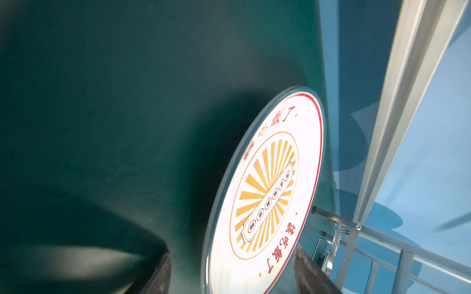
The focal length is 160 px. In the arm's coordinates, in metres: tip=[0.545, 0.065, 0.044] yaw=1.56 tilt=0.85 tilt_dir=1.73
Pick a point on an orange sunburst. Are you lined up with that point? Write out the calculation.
Orange sunburst: pixel (267, 190)
Spot straight below the gripper: (203, 229)
Error right in the image ≈ 0.076 m
Error up in the image ≈ -0.002 m
Image right, in the arm's axes = (cos(yaw), sin(yaw)) = (cos(1.56), sin(1.56)) = (0.011, 1.000)
Image up, in the arm's axes = (-sin(yaw), cos(yaw)) = (-1.000, 0.011)
Move = error right × image right + error up × image up = 0.076 × (0.011, 1.000) + (-0.002) × (-1.000, 0.011) = (0.003, 0.076) m
Goal = tip + move = (0.545, 0.065) + (0.003, 0.076) = (0.548, 0.141) m
Distance to move = √(0.003² + 0.076²) = 0.076 m
Lined up (within 0.02 m)? 0.076 ≥ 0.02, so no
